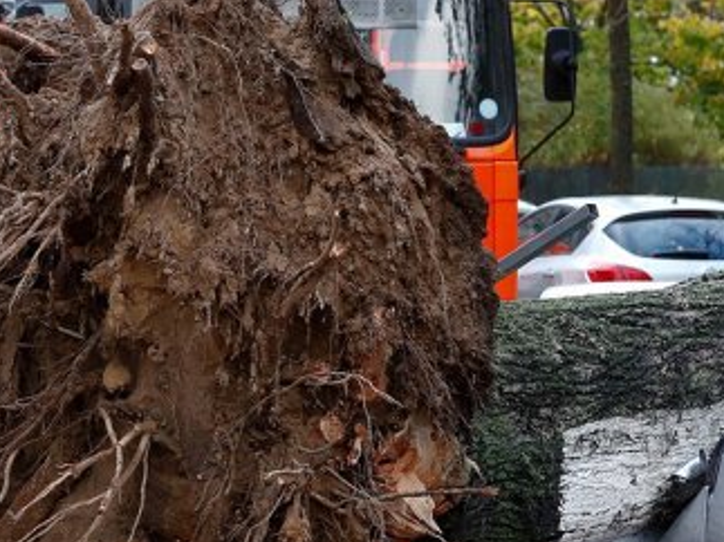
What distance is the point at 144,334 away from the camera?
1460 centimetres

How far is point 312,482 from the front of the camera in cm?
1427

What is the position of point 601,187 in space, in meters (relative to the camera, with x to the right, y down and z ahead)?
(3.63, -1.27, 72.16)

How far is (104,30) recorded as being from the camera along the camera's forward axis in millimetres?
16130

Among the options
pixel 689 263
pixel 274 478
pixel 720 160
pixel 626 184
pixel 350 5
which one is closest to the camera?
pixel 274 478

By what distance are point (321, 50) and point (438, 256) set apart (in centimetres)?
77

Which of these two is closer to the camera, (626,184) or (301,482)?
(301,482)

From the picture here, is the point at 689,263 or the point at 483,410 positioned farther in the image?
the point at 689,263

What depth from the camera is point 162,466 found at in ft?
48.3

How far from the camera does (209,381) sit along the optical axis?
14.6 metres

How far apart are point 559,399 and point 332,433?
4.64 feet

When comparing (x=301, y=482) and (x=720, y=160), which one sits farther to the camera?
(x=720, y=160)

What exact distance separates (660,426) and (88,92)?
7.43ft

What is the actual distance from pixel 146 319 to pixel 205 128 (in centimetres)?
63

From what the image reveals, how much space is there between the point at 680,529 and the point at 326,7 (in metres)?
2.17

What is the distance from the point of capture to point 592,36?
71883 mm

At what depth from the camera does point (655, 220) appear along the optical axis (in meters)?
45.1

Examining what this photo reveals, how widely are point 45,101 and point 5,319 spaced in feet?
2.46

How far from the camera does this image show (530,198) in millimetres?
75771

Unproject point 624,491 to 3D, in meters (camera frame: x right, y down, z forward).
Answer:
(0.88, 0.74, 15.91)

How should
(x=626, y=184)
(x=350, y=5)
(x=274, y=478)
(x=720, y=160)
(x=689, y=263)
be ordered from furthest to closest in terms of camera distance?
(x=720, y=160) > (x=626, y=184) > (x=689, y=263) > (x=350, y=5) > (x=274, y=478)

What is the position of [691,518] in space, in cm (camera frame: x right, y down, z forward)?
(109, 82, 1579)

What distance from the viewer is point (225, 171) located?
14.7 metres
